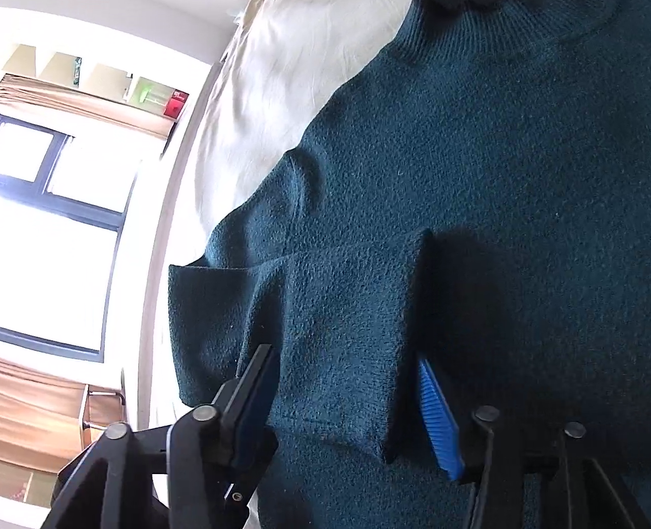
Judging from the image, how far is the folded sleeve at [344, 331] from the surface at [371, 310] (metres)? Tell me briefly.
distance from the folded sleeve at [344, 331] to the surface at [371, 310] is roughly 0.020 metres
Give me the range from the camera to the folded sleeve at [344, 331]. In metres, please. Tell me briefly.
From the viewpoint of this photo, the folded sleeve at [344, 331] is 0.156 metres away.
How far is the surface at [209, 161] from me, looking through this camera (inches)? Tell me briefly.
The camera sees the surface at [209, 161] at a depth of 18.8 inches.
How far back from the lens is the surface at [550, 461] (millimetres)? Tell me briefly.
Relative to the camera, the surface at [550, 461] sits at a depth of 54 millimetres.
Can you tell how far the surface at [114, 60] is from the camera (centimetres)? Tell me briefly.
In camera coordinates, the surface at [114, 60] has a depth of 137.4 centimetres.
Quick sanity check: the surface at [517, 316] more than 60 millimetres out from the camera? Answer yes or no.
Yes.
